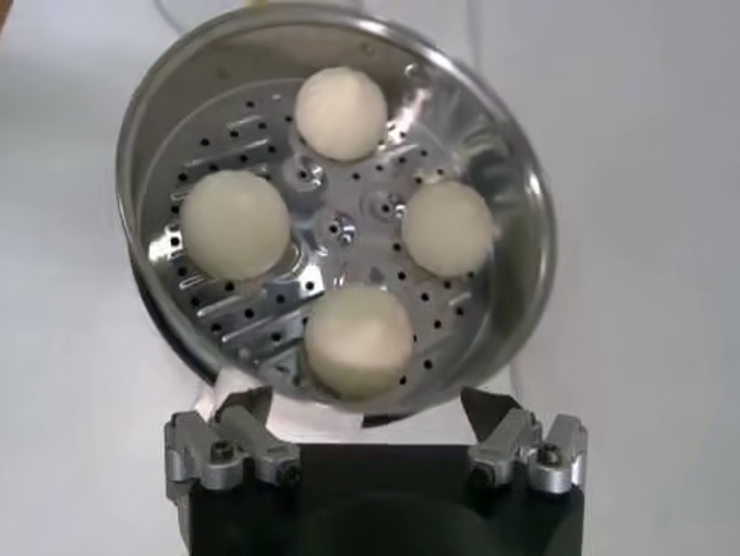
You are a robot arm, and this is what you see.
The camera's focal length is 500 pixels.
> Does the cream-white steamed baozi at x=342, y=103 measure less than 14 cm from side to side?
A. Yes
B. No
A.
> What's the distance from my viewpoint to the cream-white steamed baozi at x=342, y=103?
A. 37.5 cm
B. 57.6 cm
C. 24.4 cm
A.
